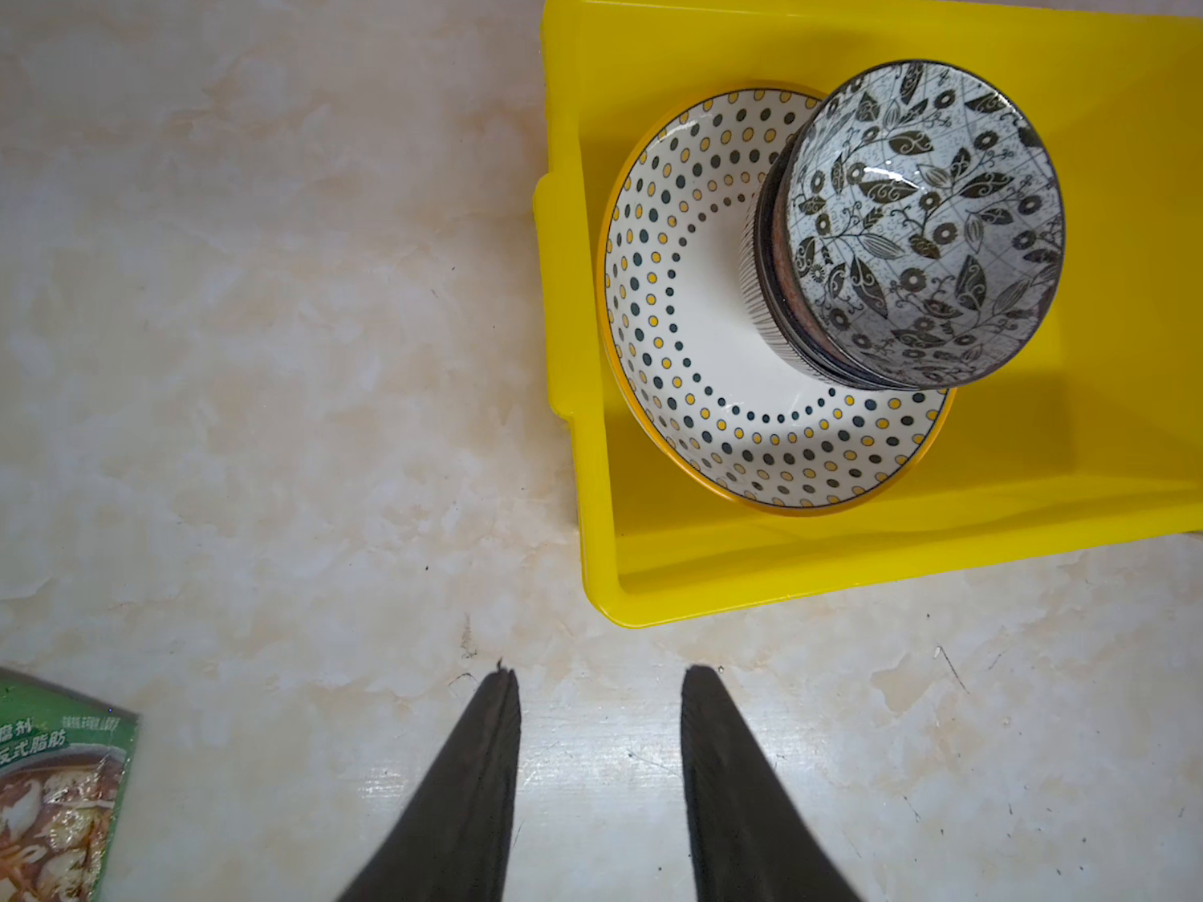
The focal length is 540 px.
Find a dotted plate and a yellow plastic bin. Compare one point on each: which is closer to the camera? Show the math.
Dotted plate: pixel (787, 442), depth ~ 28.7 cm
Yellow plastic bin: pixel (1124, 435), depth ~ 33.4 cm
Compare the depths: 28.7 < 33.4
Closer: dotted plate
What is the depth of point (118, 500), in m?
0.260
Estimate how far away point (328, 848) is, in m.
0.266
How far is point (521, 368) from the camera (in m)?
0.301
